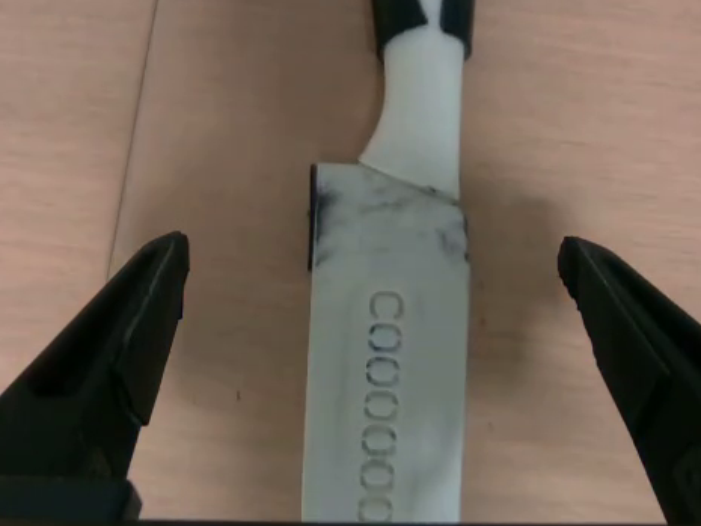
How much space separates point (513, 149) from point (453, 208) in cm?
3.5

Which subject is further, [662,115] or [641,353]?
[662,115]

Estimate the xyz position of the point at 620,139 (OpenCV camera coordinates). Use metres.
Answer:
(0.085, -0.039, 0.155)

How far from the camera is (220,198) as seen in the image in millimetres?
147

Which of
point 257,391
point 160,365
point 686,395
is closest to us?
point 686,395

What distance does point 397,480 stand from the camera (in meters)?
0.127

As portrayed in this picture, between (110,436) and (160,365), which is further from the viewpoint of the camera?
(160,365)

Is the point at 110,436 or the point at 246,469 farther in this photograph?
the point at 246,469

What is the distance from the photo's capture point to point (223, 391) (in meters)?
0.139

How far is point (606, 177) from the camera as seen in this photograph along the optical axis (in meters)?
0.153

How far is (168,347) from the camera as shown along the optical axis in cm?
11.5

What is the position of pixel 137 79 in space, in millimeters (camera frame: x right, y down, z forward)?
(-68, -58, 152)

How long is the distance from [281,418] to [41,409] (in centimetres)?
7.3

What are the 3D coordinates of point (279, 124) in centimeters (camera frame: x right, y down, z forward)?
(-2.2, -4.3, 15.1)

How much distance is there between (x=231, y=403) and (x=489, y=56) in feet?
0.440

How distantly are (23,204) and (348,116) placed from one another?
0.103 metres

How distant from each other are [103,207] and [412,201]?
92 mm

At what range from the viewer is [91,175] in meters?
0.147

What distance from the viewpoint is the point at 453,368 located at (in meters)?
0.130

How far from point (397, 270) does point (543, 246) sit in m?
0.050

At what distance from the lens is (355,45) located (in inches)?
6.15

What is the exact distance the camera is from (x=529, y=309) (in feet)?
0.481

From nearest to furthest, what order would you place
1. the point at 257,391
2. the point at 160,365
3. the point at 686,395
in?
1. the point at 686,395
2. the point at 160,365
3. the point at 257,391
